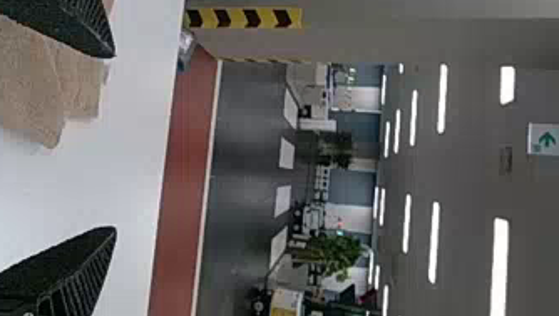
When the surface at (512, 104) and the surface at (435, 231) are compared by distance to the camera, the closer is the surface at (512, 104).
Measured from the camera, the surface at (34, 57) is 0.3 m away.
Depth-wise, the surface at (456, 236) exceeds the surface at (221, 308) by 1.2 m.
